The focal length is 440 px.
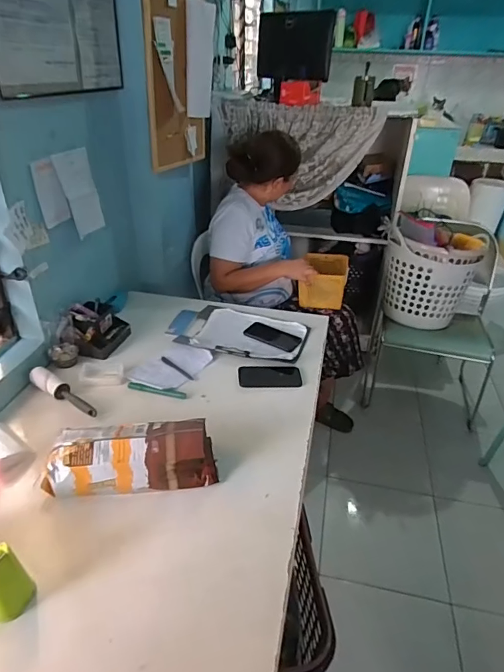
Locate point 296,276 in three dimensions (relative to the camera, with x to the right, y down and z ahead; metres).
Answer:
(0.165, -0.224, 1.656)

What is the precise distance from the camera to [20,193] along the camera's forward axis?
0.98m

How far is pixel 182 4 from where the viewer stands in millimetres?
1370

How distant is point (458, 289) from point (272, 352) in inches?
46.59

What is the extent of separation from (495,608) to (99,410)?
4.246ft

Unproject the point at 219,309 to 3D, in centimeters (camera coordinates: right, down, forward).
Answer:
(-10.3, -8.6, 141.7)

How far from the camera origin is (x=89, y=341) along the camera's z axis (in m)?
1.19

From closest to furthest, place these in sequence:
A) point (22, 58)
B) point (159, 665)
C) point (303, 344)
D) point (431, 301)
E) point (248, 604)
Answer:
1. point (159, 665)
2. point (248, 604)
3. point (22, 58)
4. point (303, 344)
5. point (431, 301)

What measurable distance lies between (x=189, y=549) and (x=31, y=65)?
1.01 metres

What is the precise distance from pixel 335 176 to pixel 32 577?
1.86 meters

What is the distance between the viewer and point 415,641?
4.043ft

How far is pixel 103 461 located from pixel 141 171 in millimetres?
1016

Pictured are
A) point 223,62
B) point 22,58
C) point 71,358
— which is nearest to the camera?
point 22,58

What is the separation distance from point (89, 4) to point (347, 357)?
140.5 centimetres

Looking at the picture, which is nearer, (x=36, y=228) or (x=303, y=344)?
(x=36, y=228)

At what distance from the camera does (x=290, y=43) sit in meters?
2.14

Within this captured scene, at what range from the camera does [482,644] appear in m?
1.25

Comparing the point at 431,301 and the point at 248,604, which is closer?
the point at 248,604

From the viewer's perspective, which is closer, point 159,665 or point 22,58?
point 159,665

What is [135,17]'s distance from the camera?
3.974 feet

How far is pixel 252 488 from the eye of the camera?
0.84 meters

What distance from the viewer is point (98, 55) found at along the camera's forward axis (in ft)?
4.04

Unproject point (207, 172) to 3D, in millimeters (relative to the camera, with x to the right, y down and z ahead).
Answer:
(-215, -785, 2132)
